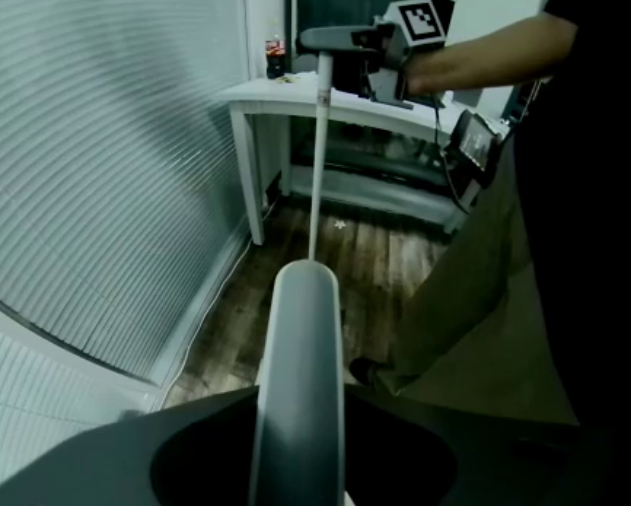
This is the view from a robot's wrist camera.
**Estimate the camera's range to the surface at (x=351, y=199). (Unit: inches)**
57.9 in

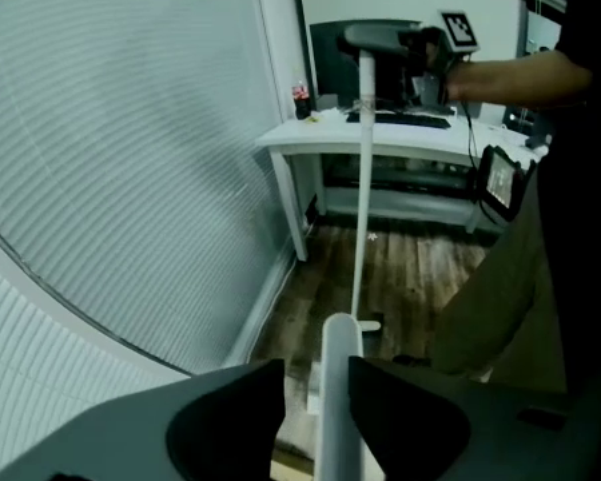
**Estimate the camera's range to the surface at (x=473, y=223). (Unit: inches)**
46.7 in

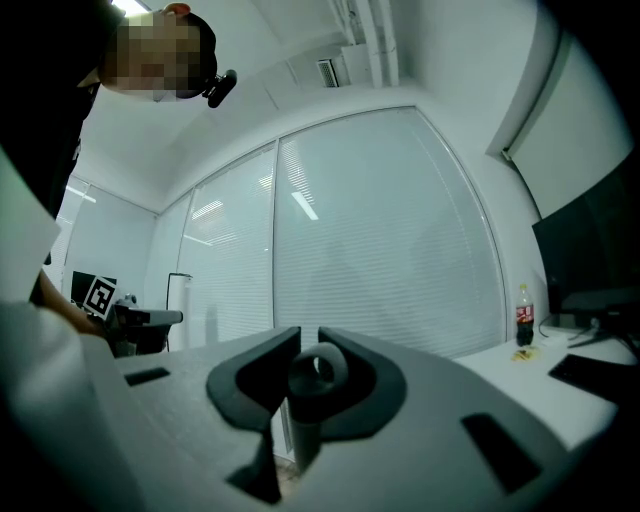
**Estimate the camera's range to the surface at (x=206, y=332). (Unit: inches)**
35.0 in

